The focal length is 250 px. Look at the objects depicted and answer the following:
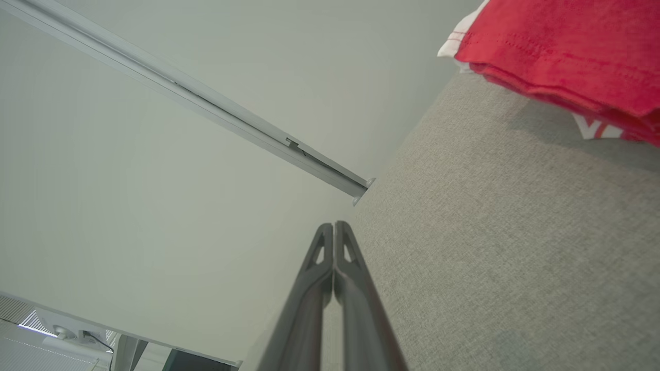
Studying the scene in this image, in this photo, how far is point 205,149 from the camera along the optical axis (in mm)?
676

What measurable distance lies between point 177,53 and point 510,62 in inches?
26.33

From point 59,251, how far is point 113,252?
0.578ft

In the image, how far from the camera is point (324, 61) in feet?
1.952

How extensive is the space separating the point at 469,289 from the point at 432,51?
0.611 meters

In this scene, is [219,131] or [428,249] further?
[219,131]

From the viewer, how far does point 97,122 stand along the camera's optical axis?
621mm

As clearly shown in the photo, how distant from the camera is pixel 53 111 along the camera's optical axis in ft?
1.966

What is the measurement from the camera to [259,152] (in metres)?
0.690

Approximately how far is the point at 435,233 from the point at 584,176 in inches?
4.25

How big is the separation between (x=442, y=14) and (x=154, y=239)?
0.991 m

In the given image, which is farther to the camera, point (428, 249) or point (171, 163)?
point (171, 163)

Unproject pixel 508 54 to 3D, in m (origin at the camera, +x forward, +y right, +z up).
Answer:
(0.162, 0.116, 0.099)

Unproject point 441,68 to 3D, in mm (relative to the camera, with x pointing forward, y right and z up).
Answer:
(611, 269, 336)

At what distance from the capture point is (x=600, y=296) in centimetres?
11.5

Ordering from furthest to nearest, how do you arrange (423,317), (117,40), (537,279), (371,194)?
(117,40) > (371,194) > (423,317) > (537,279)

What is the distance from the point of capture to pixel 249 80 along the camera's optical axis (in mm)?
607

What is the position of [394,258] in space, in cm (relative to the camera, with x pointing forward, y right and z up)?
(26.0, 6.5, -5.3)

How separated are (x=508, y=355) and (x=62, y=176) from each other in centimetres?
101.2

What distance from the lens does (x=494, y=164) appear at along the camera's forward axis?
0.208 m

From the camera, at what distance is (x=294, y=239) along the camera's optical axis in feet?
2.721

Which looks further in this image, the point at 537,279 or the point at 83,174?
the point at 83,174

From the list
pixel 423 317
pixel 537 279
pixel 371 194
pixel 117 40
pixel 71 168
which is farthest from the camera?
pixel 71 168
